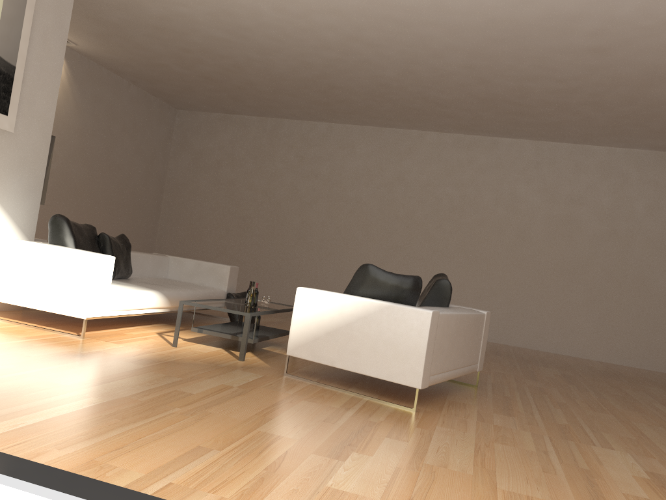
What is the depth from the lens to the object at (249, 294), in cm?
591.5
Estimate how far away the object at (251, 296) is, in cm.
573.0
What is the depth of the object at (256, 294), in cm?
584.0
